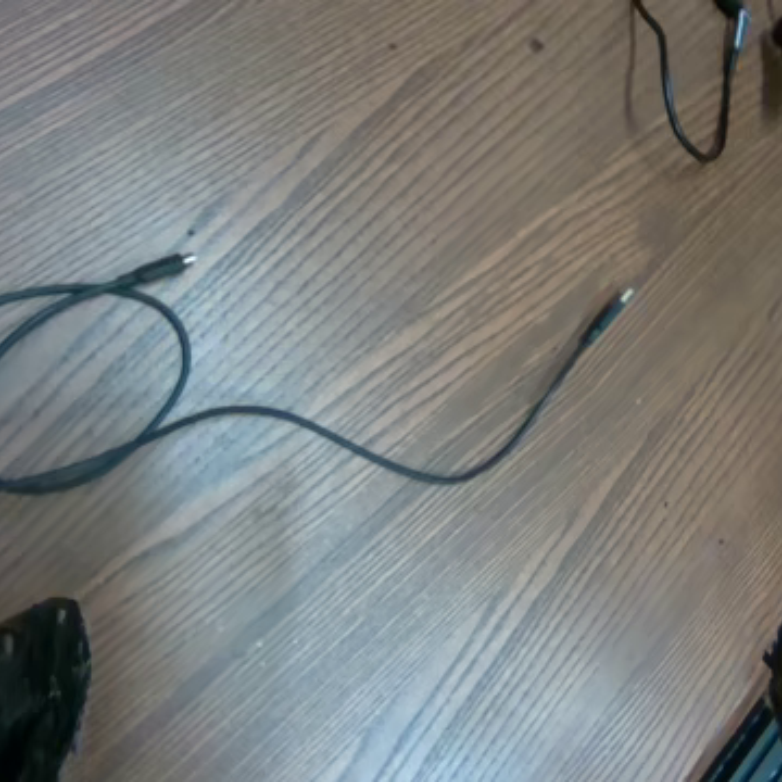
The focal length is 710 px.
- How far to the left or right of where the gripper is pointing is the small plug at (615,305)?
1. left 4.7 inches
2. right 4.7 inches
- 2.
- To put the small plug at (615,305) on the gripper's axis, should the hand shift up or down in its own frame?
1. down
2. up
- 1.
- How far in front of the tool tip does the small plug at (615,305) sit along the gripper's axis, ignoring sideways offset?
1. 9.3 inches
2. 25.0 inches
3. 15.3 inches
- 3.
